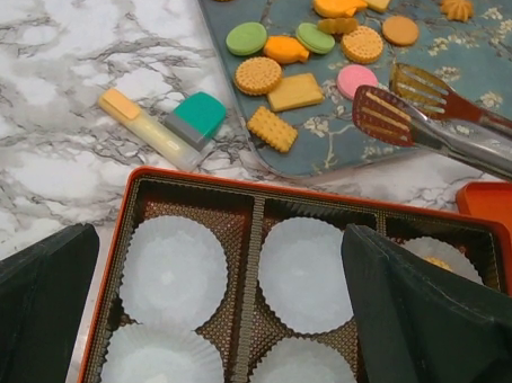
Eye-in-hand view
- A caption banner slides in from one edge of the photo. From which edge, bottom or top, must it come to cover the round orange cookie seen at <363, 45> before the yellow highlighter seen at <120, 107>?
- Top.
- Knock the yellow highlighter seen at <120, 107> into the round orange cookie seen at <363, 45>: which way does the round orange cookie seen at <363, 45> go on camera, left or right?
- Right.
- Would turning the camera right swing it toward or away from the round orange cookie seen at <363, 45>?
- Toward.
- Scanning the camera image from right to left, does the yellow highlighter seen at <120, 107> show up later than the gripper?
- Yes.
